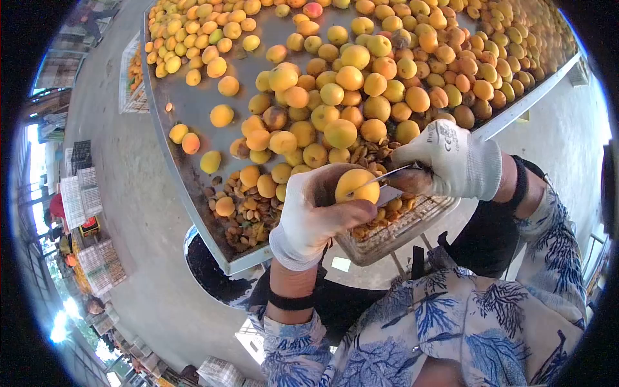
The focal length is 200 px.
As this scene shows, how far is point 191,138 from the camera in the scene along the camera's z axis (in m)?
0.352

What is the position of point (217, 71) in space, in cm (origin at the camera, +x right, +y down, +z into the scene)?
(-20.0, -24.3, 31.2)

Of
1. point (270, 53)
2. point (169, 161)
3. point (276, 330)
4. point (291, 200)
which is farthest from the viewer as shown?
point (169, 161)

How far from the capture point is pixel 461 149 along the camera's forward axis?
0.151 meters

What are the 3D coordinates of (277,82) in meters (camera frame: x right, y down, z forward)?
(-0.058, -0.164, 0.265)

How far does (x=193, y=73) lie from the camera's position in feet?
1.051

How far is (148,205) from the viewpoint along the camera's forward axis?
0.966 m

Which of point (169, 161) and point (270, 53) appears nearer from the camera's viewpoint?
point (270, 53)

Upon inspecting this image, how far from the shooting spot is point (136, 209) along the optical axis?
3.256 feet

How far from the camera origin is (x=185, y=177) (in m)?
0.361

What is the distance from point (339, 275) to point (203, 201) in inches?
27.31

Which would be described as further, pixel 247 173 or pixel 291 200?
pixel 247 173

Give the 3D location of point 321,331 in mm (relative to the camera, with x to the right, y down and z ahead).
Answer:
(10, 243, 276)

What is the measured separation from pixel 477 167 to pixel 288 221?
20.4 cm

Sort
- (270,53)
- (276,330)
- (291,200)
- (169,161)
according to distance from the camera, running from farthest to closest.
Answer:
(169,161) → (270,53) → (276,330) → (291,200)

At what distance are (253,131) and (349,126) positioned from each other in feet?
0.509

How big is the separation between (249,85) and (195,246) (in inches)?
20.40

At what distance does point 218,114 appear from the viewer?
12.76 inches

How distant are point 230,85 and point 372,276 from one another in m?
0.893

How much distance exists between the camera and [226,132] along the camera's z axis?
0.367 meters

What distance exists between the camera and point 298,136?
29.8 cm

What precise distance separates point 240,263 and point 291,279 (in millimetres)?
183
